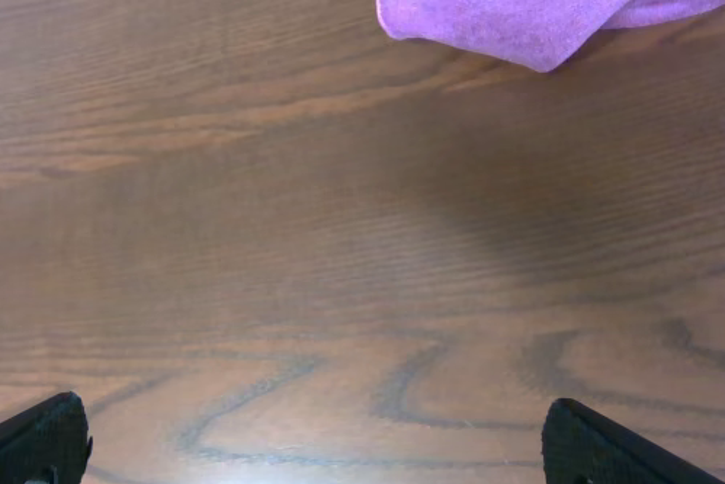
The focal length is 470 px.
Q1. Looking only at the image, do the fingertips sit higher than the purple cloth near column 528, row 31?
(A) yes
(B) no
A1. B

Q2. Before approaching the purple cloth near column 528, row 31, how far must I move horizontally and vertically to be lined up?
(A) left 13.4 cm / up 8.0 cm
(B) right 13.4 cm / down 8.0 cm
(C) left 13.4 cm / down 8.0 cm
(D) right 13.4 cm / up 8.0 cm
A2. D

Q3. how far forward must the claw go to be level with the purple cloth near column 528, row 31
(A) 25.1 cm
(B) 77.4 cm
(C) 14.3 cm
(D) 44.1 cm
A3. A

